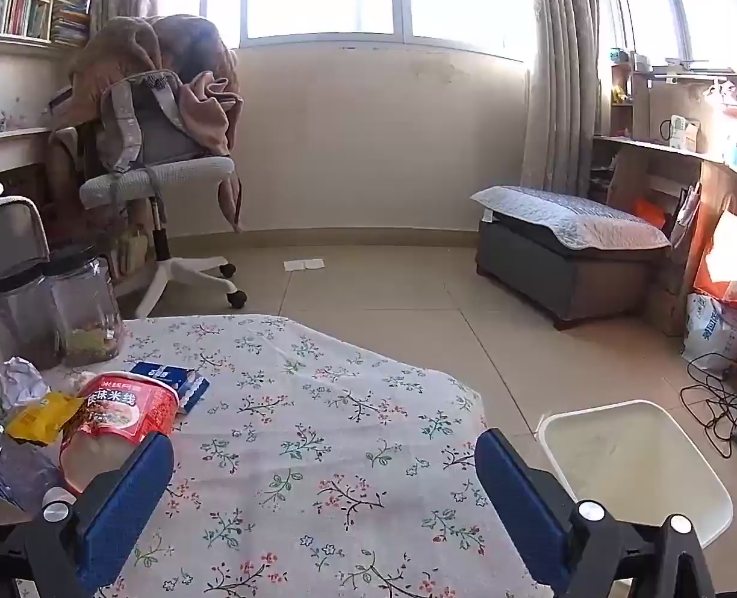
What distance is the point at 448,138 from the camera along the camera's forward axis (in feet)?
5.568

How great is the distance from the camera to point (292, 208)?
5.878ft

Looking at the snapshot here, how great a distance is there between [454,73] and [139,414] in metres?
1.897

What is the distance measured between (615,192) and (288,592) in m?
1.916

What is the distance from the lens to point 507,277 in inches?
52.61

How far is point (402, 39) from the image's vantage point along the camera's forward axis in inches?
58.31

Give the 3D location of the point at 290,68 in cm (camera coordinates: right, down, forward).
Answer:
(-33.6, -111.4, 150.6)

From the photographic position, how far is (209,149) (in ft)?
3.241

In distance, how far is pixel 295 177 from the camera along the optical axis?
172.9 cm

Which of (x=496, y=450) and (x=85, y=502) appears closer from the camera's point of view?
(x=85, y=502)

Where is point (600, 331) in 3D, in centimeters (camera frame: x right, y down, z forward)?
(80.3, 9.1, 109.8)

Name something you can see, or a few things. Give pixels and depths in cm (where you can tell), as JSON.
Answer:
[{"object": "grey bench", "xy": [568, 252], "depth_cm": 101.8}, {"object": "swivel chair", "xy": [158, 180], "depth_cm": 84.1}, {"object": "white bin", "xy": [634, 468]}, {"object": "noodle cup", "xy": [122, 414], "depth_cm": 23.7}]

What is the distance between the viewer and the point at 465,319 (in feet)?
3.783

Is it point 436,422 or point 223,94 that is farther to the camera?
point 223,94

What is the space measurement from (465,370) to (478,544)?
0.698 metres

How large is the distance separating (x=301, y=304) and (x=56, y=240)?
1113mm

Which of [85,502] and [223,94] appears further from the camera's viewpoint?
[223,94]

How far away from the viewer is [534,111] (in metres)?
1.428
